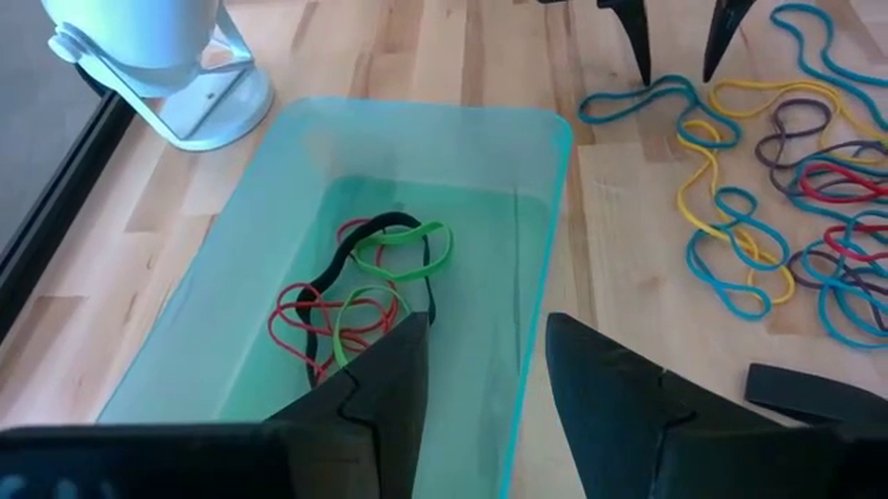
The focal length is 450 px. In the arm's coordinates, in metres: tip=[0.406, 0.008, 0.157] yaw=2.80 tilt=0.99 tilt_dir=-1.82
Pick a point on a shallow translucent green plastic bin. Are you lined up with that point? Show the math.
Shallow translucent green plastic bin: pixel (541, 251)
Going straight down, the gripper lands at: (509, 457)
Error right in the image ≈ 0.031 m
Error up in the image ≈ 0.119 m
Image right, in the arm's axes = (cos(yaw), sin(yaw)) = (cos(2.80), sin(2.80)) = (-0.942, 0.335)
Image up, in the arm's axes = (-sin(yaw), cos(yaw)) = (-0.335, -0.942)
Move = error right × image right + error up × image up = 0.031 × (-0.942, 0.335) + 0.119 × (-0.335, -0.942) = (-0.069, -0.102) m
New position = tip + move = (0.406, 0.008) + (-0.069, -0.102) = (0.337, -0.094) m
Length of the move = √((-0.069)² + (-0.102)²) = 0.123 m
Lined up (within 0.02 m)? 0.123 ≥ 0.02, so no
